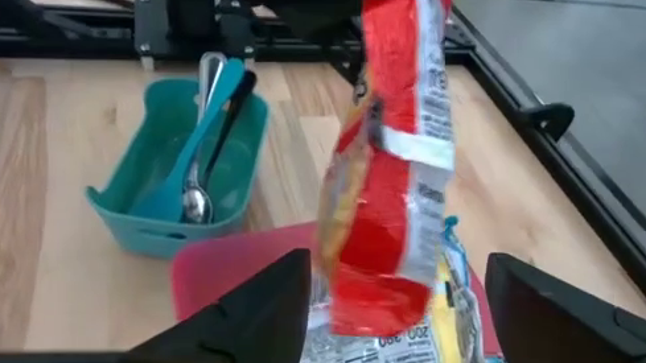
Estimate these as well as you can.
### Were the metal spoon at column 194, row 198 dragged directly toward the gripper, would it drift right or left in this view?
right

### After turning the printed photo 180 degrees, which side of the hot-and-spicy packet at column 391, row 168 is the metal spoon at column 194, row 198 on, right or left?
right

